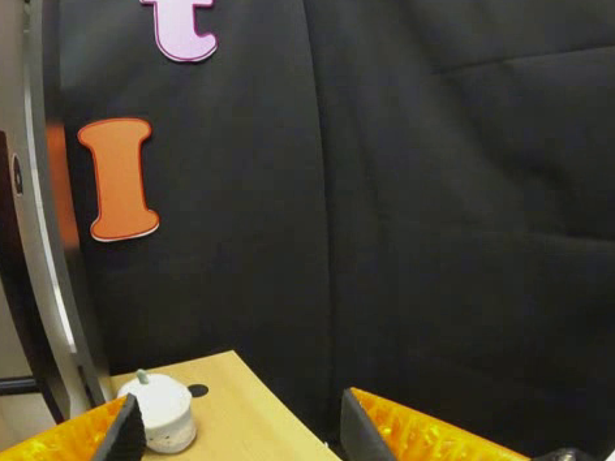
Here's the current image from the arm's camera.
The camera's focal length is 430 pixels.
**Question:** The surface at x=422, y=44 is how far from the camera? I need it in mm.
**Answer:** It's about 913 mm away.

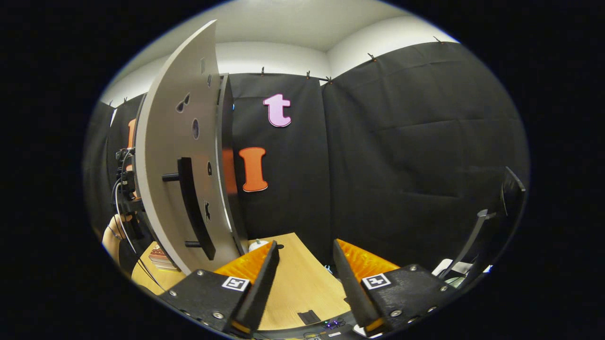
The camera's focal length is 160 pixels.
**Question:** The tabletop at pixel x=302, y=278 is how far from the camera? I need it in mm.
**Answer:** It's about 520 mm away.

